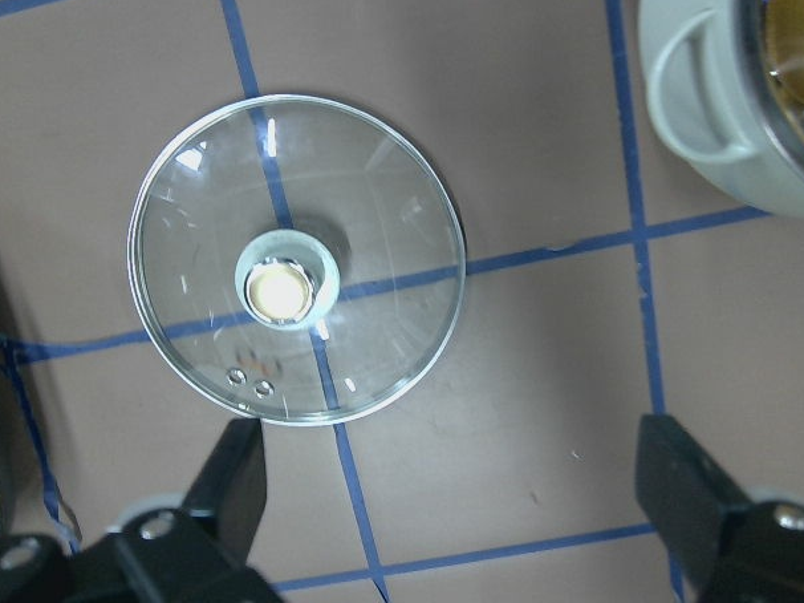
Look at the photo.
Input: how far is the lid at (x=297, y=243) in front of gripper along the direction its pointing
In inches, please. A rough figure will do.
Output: About 10 inches, forward only.
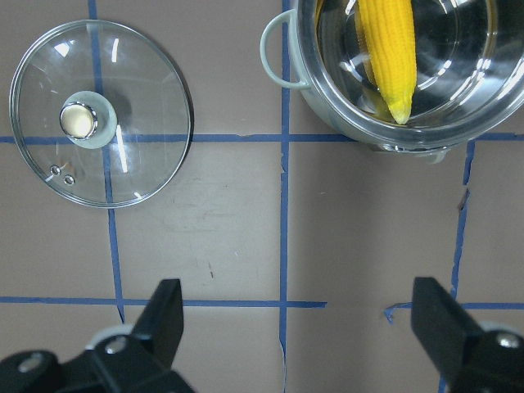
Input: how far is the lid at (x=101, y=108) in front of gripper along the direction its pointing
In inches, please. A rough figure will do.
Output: About 12 inches, forward only.
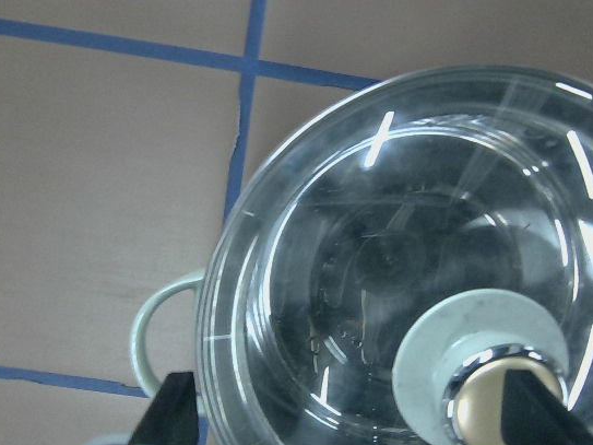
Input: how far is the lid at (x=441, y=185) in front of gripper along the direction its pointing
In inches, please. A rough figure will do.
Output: About 6 inches, forward only.
